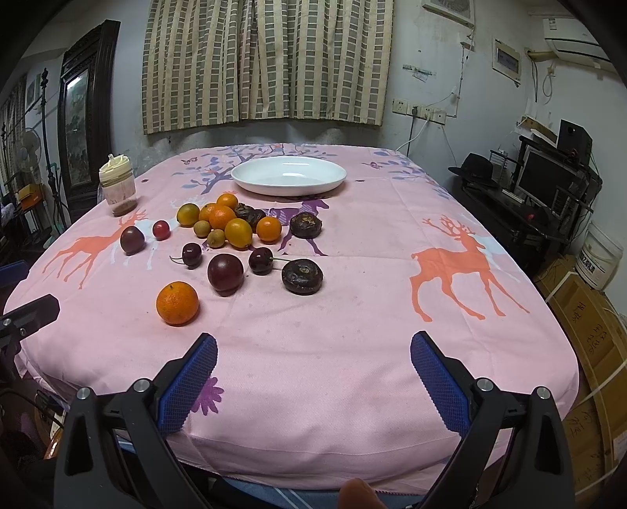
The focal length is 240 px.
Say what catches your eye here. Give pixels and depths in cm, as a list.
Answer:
- plate [289, 175]: 55.8 cm
- plum [225, 273]: 23.2 cm
- dark wrinkled fruit [301, 276]: 24.7 cm
- lone orange [177, 303]: 19.2 cm

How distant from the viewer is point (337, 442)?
13.0cm

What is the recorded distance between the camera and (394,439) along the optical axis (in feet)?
0.424

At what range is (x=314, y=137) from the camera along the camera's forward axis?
1228 mm

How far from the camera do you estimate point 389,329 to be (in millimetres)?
212

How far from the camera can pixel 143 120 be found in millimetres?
1006

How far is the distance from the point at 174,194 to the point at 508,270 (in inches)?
26.33

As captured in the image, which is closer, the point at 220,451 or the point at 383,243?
the point at 220,451

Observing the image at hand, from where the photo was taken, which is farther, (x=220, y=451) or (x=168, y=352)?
(x=168, y=352)

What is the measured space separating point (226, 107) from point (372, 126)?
80.3 centimetres

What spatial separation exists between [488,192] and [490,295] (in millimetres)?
1019

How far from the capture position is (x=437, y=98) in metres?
1.022

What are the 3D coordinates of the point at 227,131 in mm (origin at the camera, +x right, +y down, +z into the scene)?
(-517, -795, 1189)

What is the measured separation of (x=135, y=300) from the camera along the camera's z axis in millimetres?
219

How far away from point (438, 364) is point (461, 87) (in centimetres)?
163.6

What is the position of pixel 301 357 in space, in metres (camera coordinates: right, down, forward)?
(-0.010, 0.071, 0.181)

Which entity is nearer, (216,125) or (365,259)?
(365,259)

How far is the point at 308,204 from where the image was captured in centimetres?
42.3
